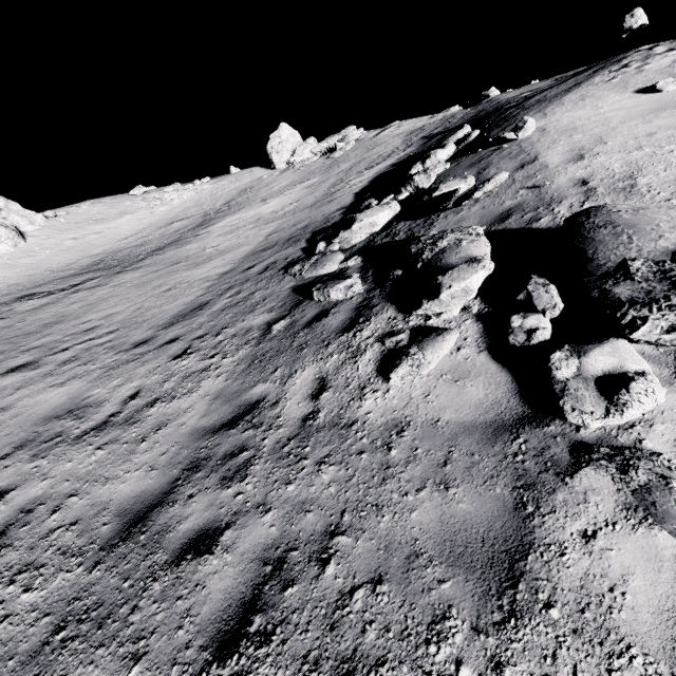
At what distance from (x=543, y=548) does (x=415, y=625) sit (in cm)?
113

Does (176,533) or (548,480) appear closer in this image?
(548,480)

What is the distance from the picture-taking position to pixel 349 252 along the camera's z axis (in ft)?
28.8

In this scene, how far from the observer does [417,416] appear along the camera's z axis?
4.13m

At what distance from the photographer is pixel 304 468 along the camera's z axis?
405cm

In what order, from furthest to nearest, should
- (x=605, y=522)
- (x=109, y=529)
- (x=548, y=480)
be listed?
(x=109, y=529) → (x=548, y=480) → (x=605, y=522)

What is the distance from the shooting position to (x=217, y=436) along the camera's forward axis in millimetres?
5121

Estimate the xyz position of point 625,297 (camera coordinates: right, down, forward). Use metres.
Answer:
(3.11, -0.44, 3.65)

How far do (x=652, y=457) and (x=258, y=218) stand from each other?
18.6 metres

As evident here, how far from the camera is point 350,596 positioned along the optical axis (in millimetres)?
2758

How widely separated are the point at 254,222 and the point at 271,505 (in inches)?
652

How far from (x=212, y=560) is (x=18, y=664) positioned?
191 centimetres

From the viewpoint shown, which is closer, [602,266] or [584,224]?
[602,266]

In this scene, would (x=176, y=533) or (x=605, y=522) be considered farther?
(x=176, y=533)

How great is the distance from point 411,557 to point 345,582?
593 millimetres

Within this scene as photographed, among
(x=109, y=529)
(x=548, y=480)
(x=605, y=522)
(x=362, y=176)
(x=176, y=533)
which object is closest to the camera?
(x=605, y=522)

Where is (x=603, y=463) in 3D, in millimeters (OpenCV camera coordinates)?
(2332, 1099, 2967)

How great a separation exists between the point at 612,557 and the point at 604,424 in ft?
3.91

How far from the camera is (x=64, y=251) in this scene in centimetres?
2416

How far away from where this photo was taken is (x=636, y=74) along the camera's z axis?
998cm

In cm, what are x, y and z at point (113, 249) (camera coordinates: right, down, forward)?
(-1518, -596, 2286)

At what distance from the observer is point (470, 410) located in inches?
155

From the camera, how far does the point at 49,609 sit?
3.54m
